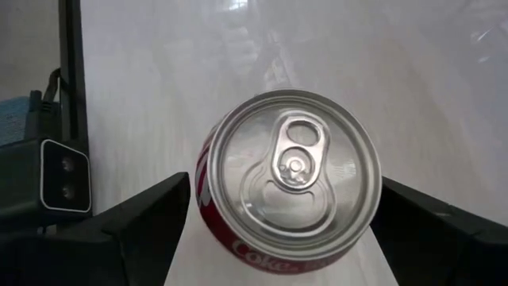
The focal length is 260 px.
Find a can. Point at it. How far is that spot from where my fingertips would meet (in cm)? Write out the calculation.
Where the fingertips would meet: pixel (277, 185), depth ≈ 10.9 cm
Can: pixel (288, 170), depth ≈ 8.4 cm
Ahead = object depth - fingertip depth = 8.4 - 10.9 = -2.5 cm
Right of the fingertips ≈ 0.1 cm
Down from the fingertips ≈ -0.9 cm
Straight-line distance = √(ahead² + right² + down²) = √((-2.5)² + 0.1² + (-0.9)²) = 2.7 cm
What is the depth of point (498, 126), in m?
0.236
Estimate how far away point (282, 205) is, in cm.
8.0
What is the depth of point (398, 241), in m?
0.087
